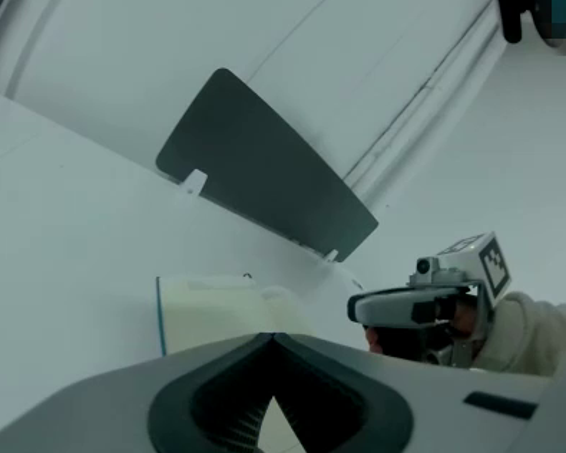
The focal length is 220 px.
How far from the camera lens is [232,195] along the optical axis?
0.519 m

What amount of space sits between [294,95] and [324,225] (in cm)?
42.4

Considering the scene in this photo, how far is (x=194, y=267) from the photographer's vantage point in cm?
30.5

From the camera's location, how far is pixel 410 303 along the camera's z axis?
0.178 metres

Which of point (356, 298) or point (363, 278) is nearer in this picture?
point (356, 298)

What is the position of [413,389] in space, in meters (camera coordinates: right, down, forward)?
(0.038, 0.046, 0.048)

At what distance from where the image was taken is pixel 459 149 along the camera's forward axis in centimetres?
84.8

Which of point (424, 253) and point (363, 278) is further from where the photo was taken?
point (363, 278)

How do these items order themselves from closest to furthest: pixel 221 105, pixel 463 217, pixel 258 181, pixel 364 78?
pixel 221 105 < pixel 258 181 < pixel 364 78 < pixel 463 217

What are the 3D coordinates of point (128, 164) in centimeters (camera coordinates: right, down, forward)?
(-31.0, -12.9, 36.9)

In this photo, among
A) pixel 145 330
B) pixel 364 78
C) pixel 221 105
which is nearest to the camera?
pixel 145 330

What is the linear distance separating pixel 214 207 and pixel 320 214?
0.343 m

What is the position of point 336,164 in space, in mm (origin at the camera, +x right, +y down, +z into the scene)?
(198, -232, 780)

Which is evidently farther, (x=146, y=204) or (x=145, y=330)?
(x=146, y=204)

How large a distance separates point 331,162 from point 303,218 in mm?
255

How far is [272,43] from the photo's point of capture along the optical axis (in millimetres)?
444

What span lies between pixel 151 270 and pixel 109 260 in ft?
0.172

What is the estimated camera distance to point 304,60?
0.505 m

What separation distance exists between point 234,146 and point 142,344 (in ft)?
1.318

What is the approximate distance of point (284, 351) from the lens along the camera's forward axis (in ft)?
0.310

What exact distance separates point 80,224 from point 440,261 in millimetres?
432

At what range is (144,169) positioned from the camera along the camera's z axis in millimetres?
401

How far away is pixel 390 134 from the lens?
30.16 inches
